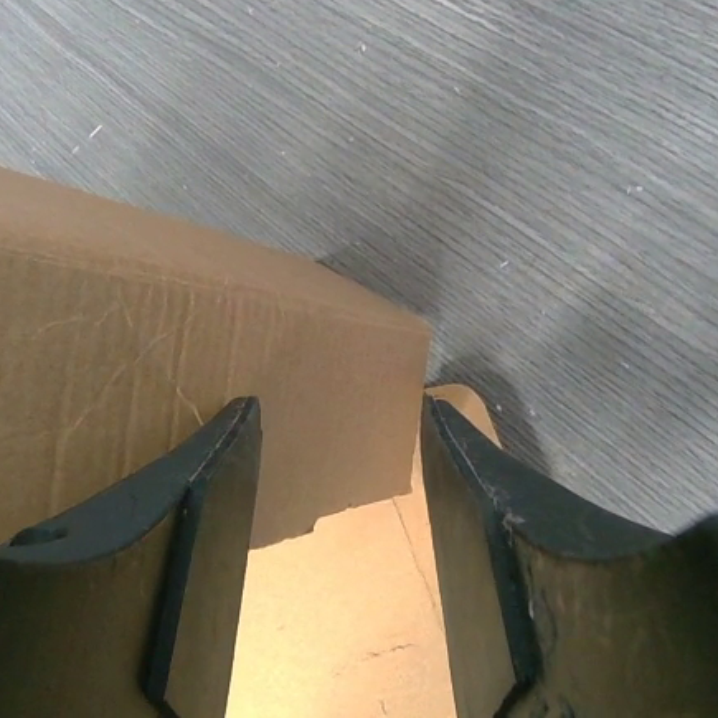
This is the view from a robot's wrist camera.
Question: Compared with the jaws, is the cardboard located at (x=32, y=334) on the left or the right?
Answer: left

